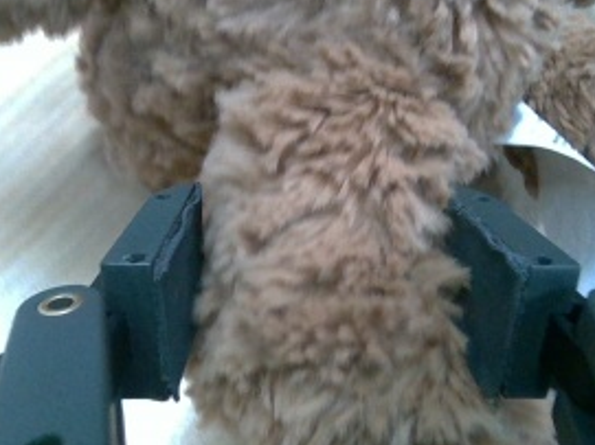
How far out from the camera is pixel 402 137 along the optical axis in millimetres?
93

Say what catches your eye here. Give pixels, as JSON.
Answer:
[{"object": "white tag", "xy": [567, 185]}]

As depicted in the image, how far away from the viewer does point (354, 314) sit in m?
0.08

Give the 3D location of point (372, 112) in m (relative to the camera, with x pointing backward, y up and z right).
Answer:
(-0.094, 0.022, 0.015)

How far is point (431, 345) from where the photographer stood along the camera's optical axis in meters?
0.09

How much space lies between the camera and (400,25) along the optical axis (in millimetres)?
96

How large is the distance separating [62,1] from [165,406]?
109mm

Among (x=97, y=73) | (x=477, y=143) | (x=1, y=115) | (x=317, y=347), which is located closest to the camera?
(x=317, y=347)

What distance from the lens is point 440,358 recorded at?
85mm

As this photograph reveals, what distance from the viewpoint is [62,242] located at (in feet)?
0.51

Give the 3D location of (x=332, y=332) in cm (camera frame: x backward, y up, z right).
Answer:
(-8.3, -1.9, 0.6)

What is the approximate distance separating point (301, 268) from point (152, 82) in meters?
0.07

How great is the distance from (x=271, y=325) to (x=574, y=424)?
47 millimetres

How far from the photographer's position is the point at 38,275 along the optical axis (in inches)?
5.80

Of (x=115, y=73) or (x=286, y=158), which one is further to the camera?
(x=115, y=73)

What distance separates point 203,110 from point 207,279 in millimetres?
44

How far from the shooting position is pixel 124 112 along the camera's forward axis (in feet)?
0.43

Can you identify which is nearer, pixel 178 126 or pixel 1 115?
pixel 178 126
